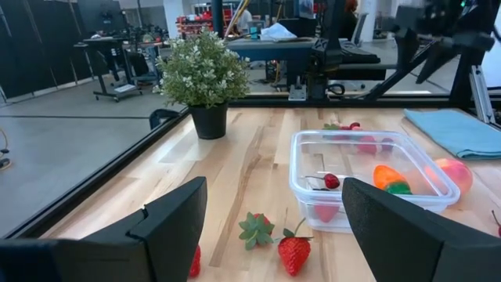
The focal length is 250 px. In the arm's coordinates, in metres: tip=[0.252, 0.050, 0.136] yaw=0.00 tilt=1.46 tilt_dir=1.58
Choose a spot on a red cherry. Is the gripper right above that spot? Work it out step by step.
Red cherry: pixel (331, 179)
Where the gripper would land: below the image
Offset right in the image: about 0.092 m
Offset up in the image: about 0.210 m
Image right, in the arm's axes = (cos(yaw), sin(yaw)) = (cos(0.00), sin(0.00)) = (1.000, 0.000)
Image up, in the arm's axes = (-sin(yaw), cos(yaw)) = (0.000, 1.000)
Move = offset right * image right + offset up * image up = 0.092 * (1.000, 0.000) + 0.210 * (0.000, 1.000) = (0.092, 0.210) m
Goal = tip + move = (0.252, 0.050) + (0.092, 0.210) = (0.344, 0.260) m
Length of the move = sqrt(0.092^2 + 0.210^2) = 0.229 m
Lined up (within 0.02 m)? 0.229 >= 0.02, so no
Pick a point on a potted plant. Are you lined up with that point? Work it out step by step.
Potted plant: pixel (206, 77)
Where the gripper would land: below the image
Offset right in the image: about -0.098 m
Offset up in the image: about 0.380 m
Image right, in the arm's axes = (cos(yaw), sin(yaw)) = (cos(0.00), sin(0.00)) = (1.000, 0.000)
Image up, in the arm's axes = (-sin(yaw), cos(yaw)) = (0.000, 1.000)
Move = offset right * image right + offset up * image up = -0.098 * (1.000, 0.000) + 0.380 * (0.000, 1.000) = (-0.098, 0.380) m
Goal = tip + move = (0.252, 0.050) + (-0.098, 0.380) = (0.154, 0.430) m
Length of the move = sqrt((-0.098)^2 + 0.380^2) = 0.392 m
Lined up (within 0.02 m)? 0.392 >= 0.02, so no
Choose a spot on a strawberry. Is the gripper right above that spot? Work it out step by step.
Strawberry: pixel (256, 226)
Where the gripper would land: below the image
Offset right in the image: about -0.015 m
Offset up in the image: about 0.125 m
Image right, in the arm's axes = (cos(yaw), sin(yaw)) = (cos(0.00), sin(0.00)) = (1.000, 0.000)
Image up, in the arm's axes = (-sin(yaw), cos(yaw)) = (0.000, 1.000)
Move = offset right * image right + offset up * image up = -0.015 * (1.000, 0.000) + 0.125 * (0.000, 1.000) = (-0.015, 0.125) m
Goal = tip + move = (0.252, 0.050) + (-0.015, 0.125) = (0.237, 0.175) m
Length of the move = sqrt((-0.015)^2 + 0.125^2) = 0.126 m
Lined up (within 0.02 m)? 0.126 >= 0.02, so no
